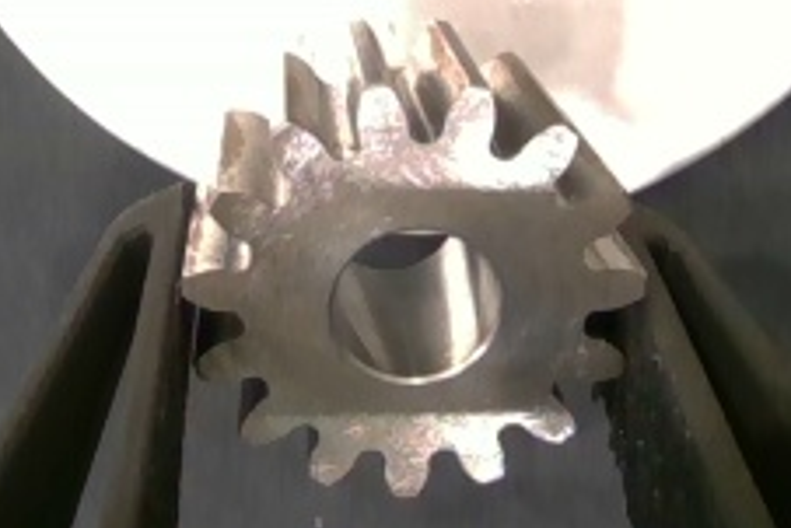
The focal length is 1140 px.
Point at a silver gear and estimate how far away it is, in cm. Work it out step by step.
Location: (407, 354)
Opposite edges: (250, 388), (573, 131)
Span in pixels = √((573 - 250)² + (388 - 131)²) = 413 px
Real span ≈ 3.7 cm
Distance = focal length × real span / span in pixels = 1140 × 3.7 / 413 = 10.2 cm
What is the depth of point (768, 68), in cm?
15.0
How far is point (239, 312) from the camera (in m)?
0.104
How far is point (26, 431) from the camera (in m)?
0.086
